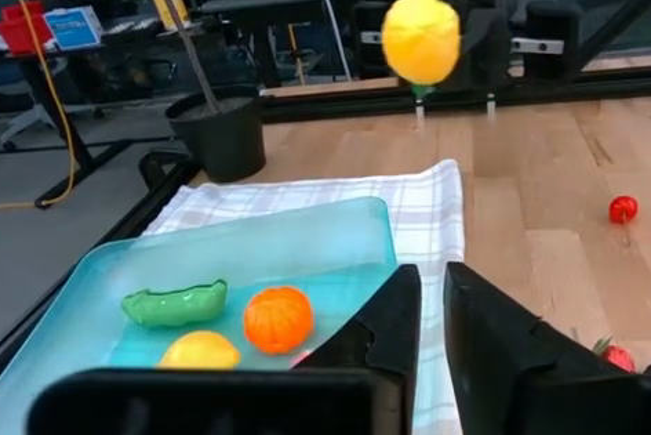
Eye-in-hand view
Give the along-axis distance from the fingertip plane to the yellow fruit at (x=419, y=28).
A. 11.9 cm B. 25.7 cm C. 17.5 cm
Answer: C. 17.5 cm
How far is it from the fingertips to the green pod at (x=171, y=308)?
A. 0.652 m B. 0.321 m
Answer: B. 0.321 m
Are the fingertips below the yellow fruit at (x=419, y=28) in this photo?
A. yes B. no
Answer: A. yes
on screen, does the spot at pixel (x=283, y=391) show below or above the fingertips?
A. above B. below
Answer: B. below
